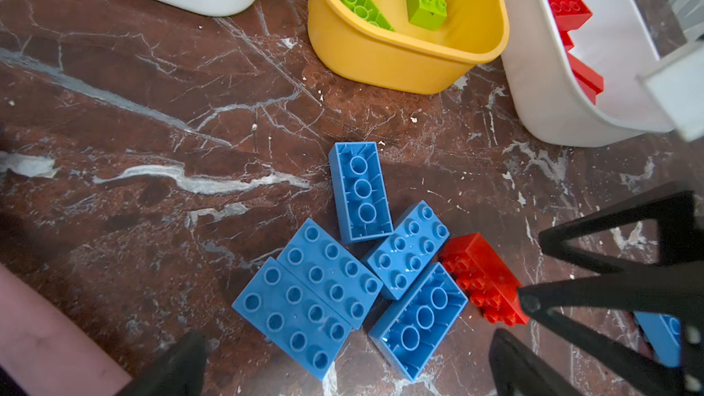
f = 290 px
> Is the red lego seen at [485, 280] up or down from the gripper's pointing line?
down
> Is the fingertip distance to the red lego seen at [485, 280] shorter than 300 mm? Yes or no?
yes
